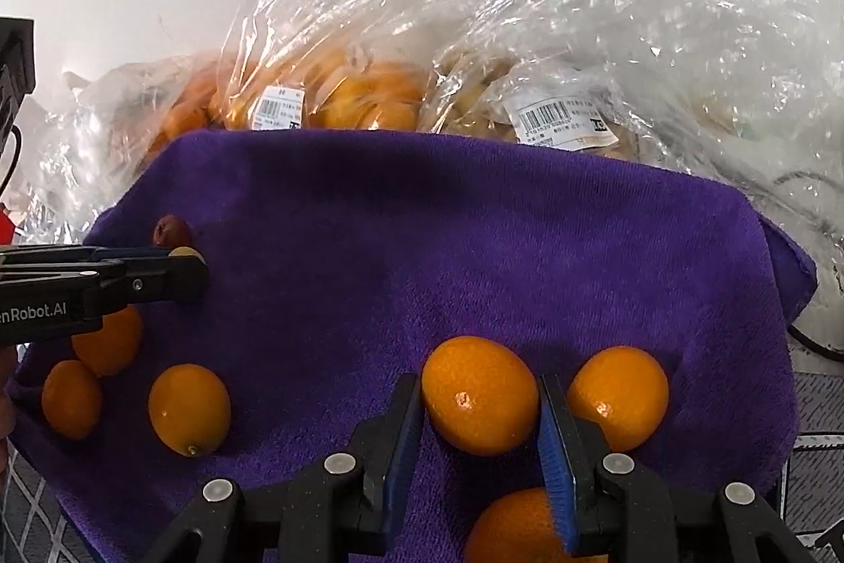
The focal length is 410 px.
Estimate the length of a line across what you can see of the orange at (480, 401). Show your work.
Actual span ≈ 3.3 cm
Endpoints: (480, 338), (480, 456)
Apparent span = 456 - 338 = 118 px
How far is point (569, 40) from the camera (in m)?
0.193
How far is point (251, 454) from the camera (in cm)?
12.6
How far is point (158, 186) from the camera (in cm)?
19.6
